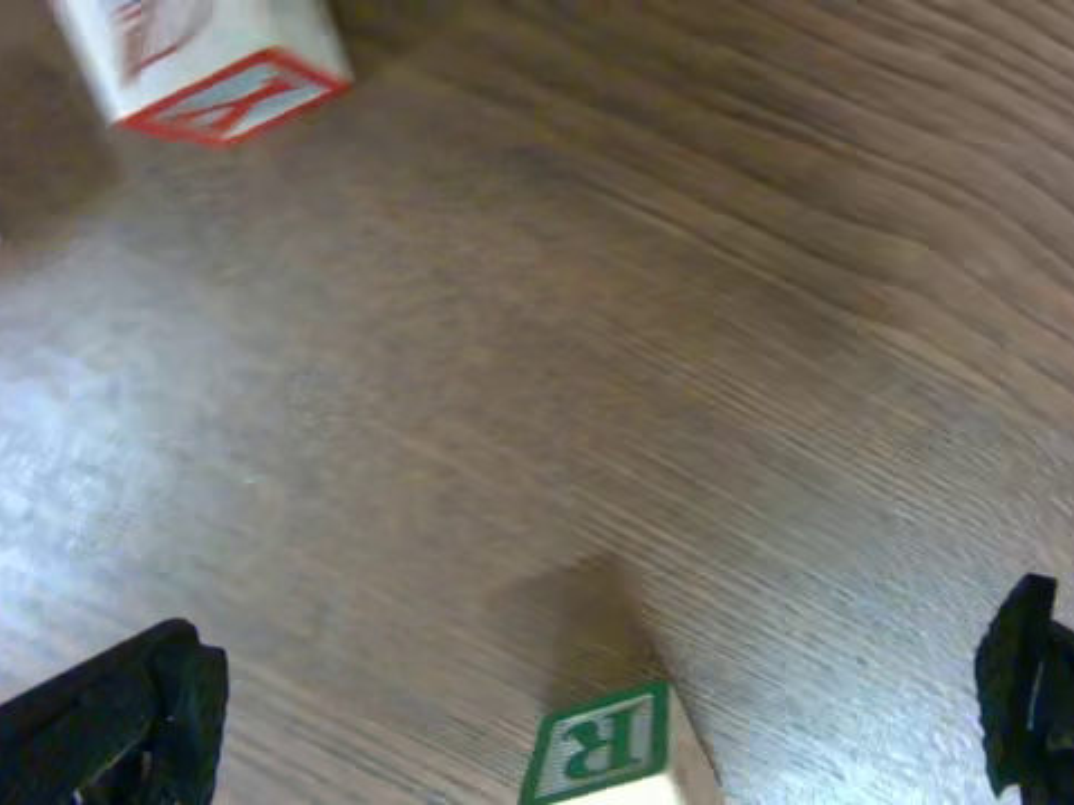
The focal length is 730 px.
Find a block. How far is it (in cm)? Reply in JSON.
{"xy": [618, 756], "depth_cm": 13.6}
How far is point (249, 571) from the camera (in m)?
0.164
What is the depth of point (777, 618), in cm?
14.7
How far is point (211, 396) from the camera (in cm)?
15.6
